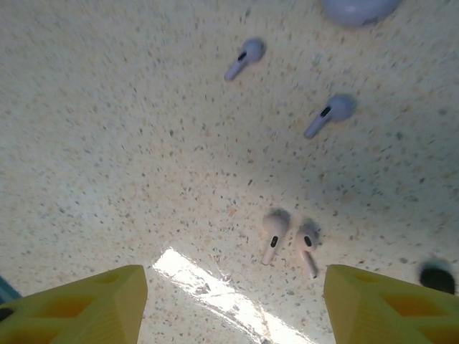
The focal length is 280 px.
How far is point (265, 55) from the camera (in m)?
0.199
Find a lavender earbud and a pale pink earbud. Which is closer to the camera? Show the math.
Lavender earbud: pixel (254, 48), depth ≈ 19.3 cm
Pale pink earbud: pixel (305, 239), depth ≈ 16.6 cm
Comparison: 16.6 < 19.3
Closer to the camera: pale pink earbud
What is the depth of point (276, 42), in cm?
19.8
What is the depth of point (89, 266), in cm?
23.0
